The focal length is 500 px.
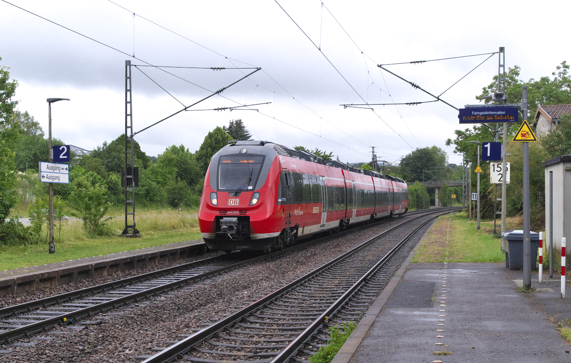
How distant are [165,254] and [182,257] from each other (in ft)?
3.75

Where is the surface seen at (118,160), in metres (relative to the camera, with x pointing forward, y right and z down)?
(70.88, -23.79, -3.05)

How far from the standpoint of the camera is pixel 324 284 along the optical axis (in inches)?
441

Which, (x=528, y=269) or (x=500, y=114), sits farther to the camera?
(x=500, y=114)

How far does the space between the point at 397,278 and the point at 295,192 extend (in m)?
6.15

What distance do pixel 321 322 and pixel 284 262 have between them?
7.18 metres

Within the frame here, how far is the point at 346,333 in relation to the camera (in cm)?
665

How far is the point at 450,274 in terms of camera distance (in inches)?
458

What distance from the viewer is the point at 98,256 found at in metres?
14.3

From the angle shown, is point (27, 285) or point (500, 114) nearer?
point (27, 285)

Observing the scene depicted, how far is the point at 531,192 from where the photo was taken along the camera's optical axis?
27750mm

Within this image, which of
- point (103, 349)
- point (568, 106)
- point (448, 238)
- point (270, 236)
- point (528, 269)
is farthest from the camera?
point (568, 106)

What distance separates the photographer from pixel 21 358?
19.6ft

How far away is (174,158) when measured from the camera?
69625 millimetres

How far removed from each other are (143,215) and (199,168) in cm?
4650

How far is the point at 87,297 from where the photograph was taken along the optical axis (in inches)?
379

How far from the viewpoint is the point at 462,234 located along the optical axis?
24.8m

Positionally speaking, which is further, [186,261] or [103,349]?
[186,261]

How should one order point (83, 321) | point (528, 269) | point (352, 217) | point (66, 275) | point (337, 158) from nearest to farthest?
1. point (83, 321)
2. point (528, 269)
3. point (66, 275)
4. point (352, 217)
5. point (337, 158)

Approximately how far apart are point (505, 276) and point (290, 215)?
22.8ft

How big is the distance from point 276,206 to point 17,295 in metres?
7.23

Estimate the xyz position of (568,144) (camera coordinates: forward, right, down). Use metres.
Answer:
(24.27, 13.82, -1.79)

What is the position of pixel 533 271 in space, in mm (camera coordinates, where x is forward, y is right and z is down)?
(11711, 5849, 2120)
